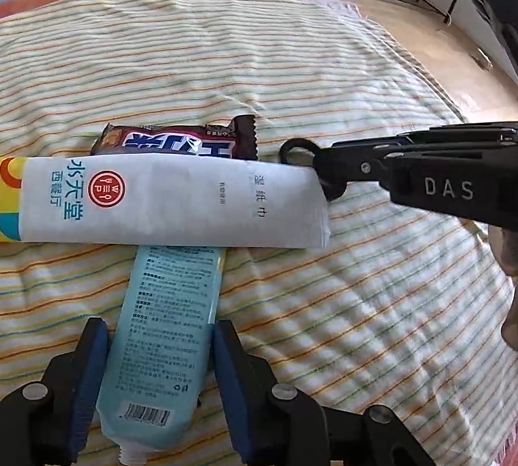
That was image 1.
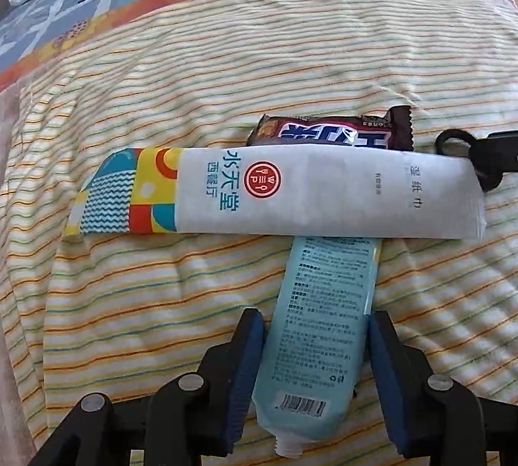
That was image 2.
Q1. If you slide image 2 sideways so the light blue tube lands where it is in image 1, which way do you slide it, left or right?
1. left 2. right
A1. 1

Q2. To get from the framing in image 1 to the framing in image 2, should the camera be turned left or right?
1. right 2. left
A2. 2

